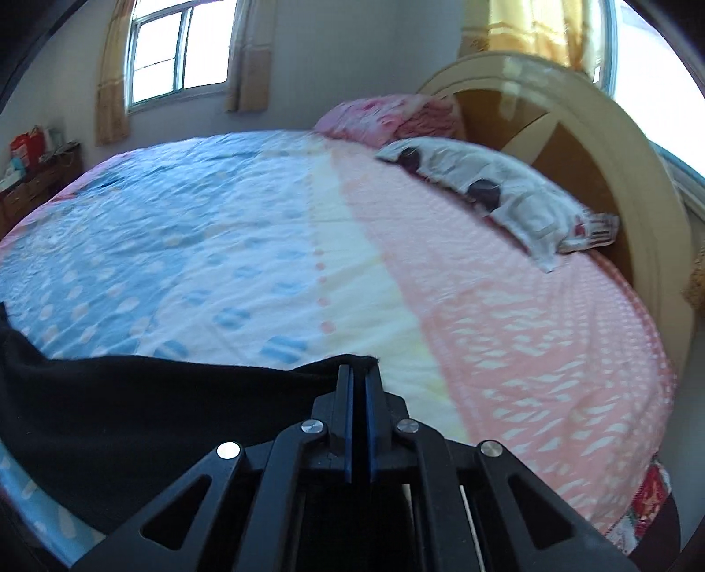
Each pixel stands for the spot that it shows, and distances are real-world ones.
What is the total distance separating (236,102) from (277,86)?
1.140 ft

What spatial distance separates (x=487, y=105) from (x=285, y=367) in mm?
1124

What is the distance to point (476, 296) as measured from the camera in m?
0.258

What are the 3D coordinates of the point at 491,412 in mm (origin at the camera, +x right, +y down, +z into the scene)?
(88, 71, 149)

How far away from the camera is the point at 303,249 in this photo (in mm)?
322

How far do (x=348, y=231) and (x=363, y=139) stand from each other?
0.717 metres

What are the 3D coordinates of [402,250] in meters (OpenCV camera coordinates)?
(0.058, -0.065, 0.332)

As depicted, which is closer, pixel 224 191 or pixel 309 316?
pixel 309 316

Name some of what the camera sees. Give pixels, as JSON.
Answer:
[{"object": "pants", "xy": [154, 404]}, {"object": "window", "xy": [176, 48]}, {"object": "wooden headboard", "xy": [594, 131]}]

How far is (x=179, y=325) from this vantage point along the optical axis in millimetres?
199

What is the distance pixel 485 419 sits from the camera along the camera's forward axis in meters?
0.144

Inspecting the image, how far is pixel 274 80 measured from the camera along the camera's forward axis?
150.0 cm

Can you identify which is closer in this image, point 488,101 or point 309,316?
point 309,316

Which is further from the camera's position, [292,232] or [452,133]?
[452,133]

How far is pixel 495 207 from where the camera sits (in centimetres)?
45.2

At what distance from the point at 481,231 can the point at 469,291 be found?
0.706 feet

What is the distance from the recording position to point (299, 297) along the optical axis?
238 mm

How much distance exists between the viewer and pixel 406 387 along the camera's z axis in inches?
6.50
